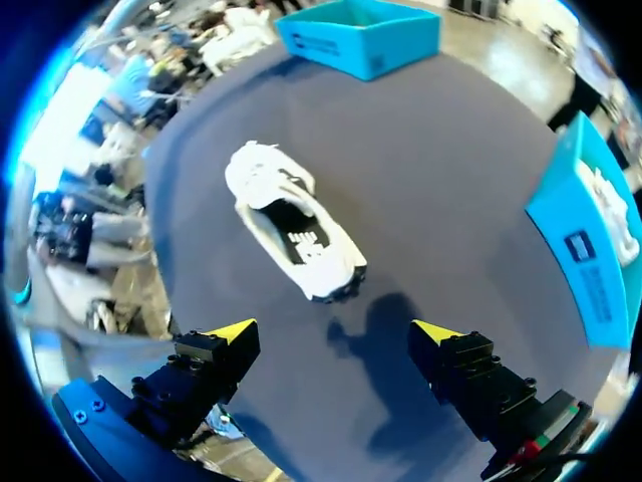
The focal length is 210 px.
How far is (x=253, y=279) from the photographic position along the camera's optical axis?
0.311 m

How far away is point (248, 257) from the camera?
0.321 meters

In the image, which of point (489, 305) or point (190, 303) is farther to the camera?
point (190, 303)

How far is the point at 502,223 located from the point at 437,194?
119 millimetres

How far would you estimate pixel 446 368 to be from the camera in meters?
0.065

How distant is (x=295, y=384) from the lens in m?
0.264

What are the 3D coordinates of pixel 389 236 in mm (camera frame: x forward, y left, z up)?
(285, -76, 14)

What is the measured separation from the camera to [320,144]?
1.119 feet

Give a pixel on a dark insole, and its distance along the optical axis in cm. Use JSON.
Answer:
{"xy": [298, 238], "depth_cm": 26.8}

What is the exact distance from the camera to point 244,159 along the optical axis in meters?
0.283

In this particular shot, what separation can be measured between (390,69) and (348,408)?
66.6cm

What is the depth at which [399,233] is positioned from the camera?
284mm

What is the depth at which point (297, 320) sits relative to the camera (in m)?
0.285

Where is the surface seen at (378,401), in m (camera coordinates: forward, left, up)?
(0.237, -0.062, -0.219)

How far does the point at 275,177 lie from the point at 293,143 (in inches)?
6.82

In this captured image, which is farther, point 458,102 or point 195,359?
point 458,102

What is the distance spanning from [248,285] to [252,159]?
194 millimetres

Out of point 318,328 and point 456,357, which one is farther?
point 318,328
